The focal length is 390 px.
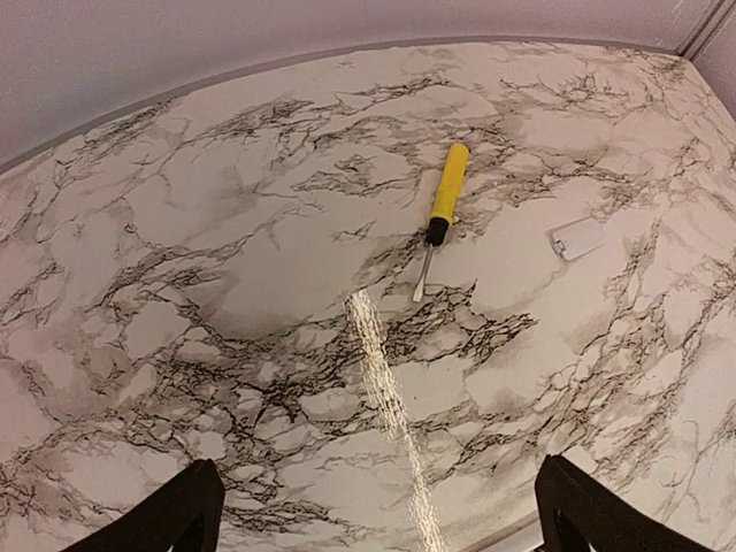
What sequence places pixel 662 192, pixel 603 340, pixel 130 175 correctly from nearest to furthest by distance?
pixel 603 340 → pixel 130 175 → pixel 662 192

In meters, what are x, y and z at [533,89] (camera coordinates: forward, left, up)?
(0.369, -0.174, 0.215)

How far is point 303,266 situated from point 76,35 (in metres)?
0.33

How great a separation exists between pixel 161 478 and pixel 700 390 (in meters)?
0.46

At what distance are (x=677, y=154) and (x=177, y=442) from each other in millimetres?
596

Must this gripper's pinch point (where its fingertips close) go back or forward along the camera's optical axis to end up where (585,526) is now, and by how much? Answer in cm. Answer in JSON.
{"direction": "back", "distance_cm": 2.8}

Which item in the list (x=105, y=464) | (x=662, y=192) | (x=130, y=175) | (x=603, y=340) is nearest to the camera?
(x=105, y=464)

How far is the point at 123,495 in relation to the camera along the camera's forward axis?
21.7cm

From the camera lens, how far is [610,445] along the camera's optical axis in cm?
25.0

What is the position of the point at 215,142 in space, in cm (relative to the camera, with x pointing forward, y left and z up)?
(31.9, 14.6, 13.0)

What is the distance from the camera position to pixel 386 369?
10.35 inches

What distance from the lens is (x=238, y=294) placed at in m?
0.27

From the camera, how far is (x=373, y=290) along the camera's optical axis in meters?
0.28

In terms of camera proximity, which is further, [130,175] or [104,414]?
[130,175]

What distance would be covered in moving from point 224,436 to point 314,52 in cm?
38.3

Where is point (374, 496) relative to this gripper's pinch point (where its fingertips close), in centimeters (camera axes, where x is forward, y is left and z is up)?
(14.0, 0.2, -8.8)

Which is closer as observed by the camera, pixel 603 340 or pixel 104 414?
pixel 104 414

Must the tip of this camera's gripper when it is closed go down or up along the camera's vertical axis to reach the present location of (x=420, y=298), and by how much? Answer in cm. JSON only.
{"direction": "up", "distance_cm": 4.3}

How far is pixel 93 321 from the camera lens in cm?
25.9

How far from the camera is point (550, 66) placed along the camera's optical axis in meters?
0.39

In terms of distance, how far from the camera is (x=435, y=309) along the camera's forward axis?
0.28 meters

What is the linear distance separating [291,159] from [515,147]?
207 millimetres

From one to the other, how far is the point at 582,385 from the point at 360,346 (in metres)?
0.17

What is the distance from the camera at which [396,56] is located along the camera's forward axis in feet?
1.21

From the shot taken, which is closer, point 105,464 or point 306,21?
point 105,464

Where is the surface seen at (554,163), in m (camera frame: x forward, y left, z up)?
(0.334, -0.172, 0.115)

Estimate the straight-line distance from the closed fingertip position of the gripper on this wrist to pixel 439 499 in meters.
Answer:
0.17
